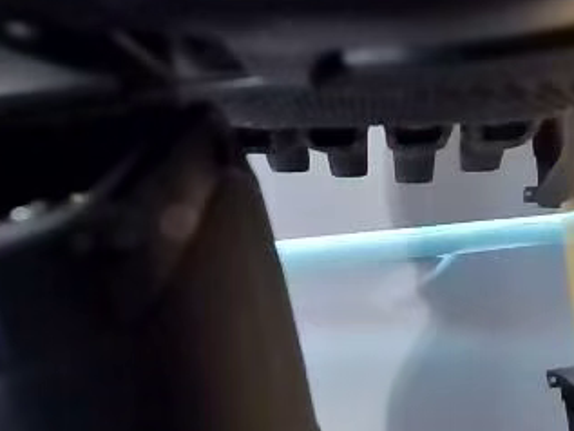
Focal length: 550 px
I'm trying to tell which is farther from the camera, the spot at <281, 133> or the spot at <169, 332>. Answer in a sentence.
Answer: I'd go with the spot at <281, 133>.
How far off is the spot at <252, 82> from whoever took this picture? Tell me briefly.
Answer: 5.6 cm or so.
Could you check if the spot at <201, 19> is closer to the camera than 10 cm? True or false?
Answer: true
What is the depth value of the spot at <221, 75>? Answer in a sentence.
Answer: The spot at <221, 75> sits about 5.6 cm away.
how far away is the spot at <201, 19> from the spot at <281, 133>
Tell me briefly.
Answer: Close to 4.3 cm.
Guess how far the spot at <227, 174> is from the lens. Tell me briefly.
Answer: Roughly 5.8 cm from the viewpoint.
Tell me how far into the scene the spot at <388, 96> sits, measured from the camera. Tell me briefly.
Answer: Approximately 6.0 cm.
